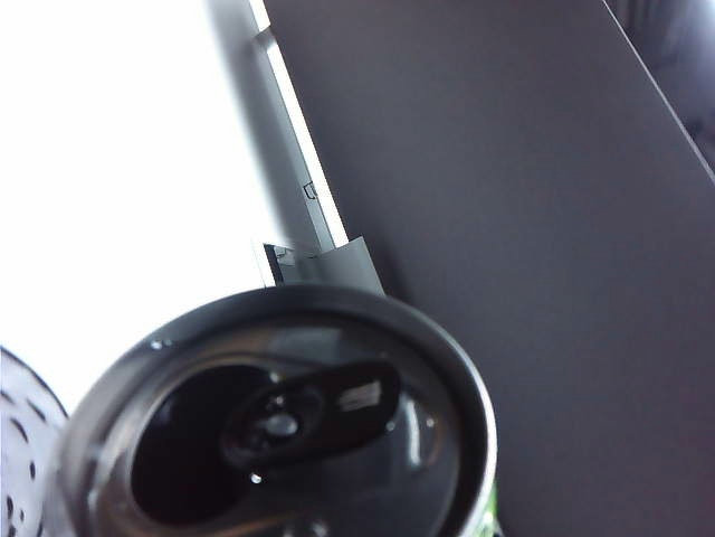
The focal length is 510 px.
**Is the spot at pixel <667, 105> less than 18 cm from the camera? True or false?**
false

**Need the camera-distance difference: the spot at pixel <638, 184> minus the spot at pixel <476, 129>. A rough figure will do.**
about -6 cm

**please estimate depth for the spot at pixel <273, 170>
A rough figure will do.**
about 51 cm

